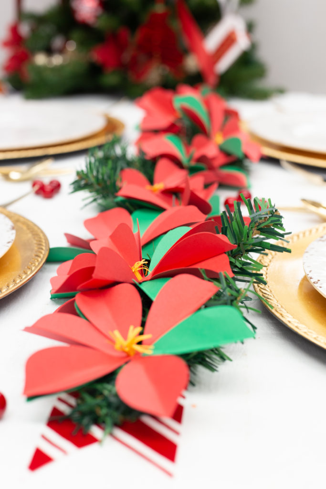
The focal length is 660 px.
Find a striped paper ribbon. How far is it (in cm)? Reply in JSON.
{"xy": [128, 434], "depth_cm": 57.5}
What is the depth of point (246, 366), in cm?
65.7
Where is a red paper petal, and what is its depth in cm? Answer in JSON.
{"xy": [66, 368], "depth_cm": 57.2}
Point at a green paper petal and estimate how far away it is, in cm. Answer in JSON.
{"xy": [204, 331], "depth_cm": 58.7}
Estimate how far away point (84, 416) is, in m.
0.56
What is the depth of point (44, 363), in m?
0.57
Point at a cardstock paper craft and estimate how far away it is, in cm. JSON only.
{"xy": [131, 345], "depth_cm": 58.8}
